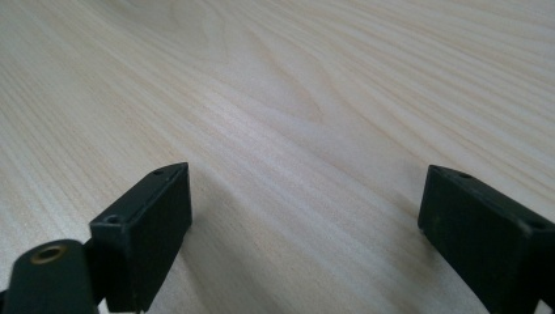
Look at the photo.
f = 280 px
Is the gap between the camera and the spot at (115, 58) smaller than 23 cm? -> Yep
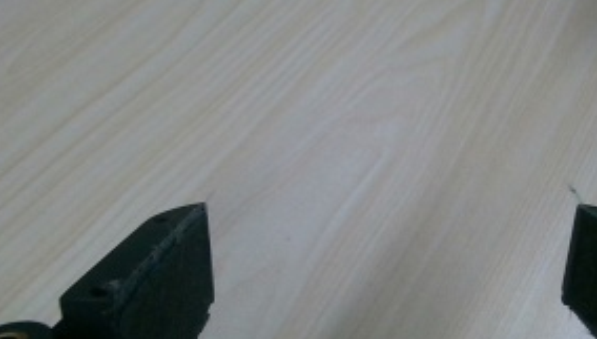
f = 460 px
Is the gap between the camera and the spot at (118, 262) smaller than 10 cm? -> Yep
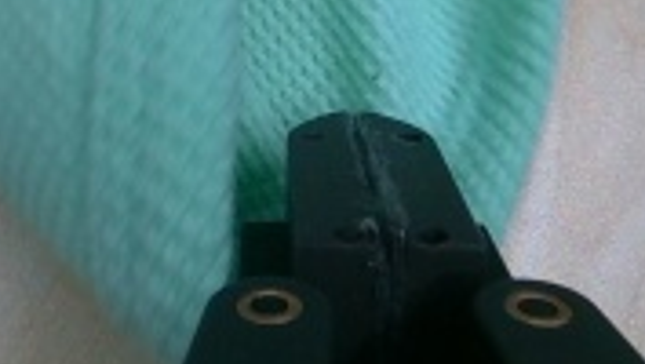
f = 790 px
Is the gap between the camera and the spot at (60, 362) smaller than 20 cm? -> Yep
